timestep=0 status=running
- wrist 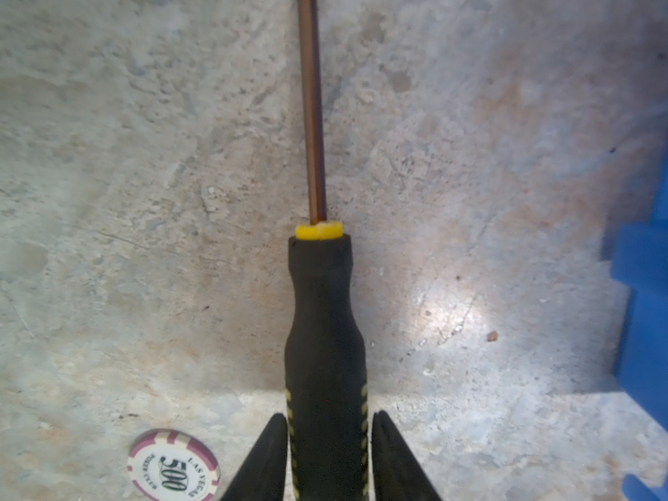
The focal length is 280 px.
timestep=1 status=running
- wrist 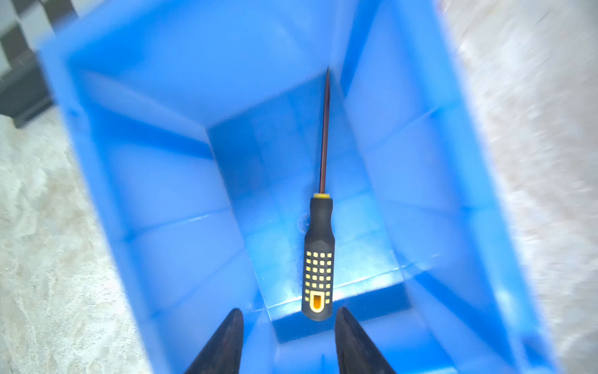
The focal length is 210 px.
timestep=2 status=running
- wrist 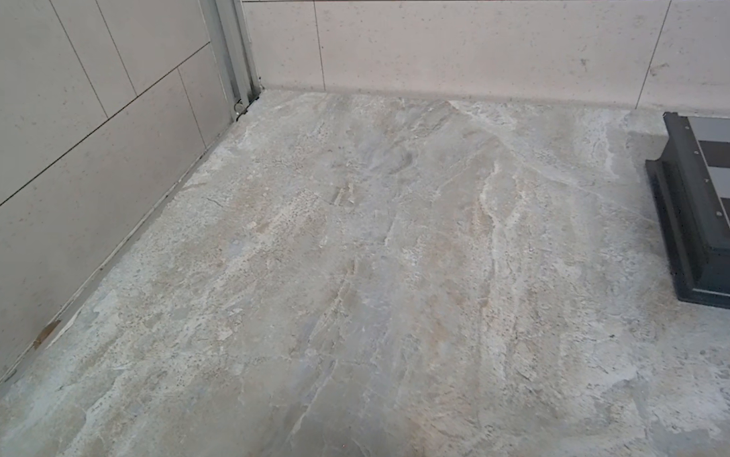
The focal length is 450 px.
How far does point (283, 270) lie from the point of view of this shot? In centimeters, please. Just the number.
29.0

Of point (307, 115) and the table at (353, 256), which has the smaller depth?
table at (353, 256)

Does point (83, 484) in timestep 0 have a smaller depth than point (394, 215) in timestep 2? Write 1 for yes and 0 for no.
1

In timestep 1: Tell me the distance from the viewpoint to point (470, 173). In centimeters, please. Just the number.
8.1

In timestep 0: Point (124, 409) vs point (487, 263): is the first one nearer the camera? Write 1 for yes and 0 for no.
0

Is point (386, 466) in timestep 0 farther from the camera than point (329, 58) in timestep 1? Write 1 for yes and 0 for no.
0

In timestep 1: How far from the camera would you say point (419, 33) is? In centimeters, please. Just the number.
8.1

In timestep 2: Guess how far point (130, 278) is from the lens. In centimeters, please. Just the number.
29.7

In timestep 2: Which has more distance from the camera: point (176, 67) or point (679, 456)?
point (176, 67)

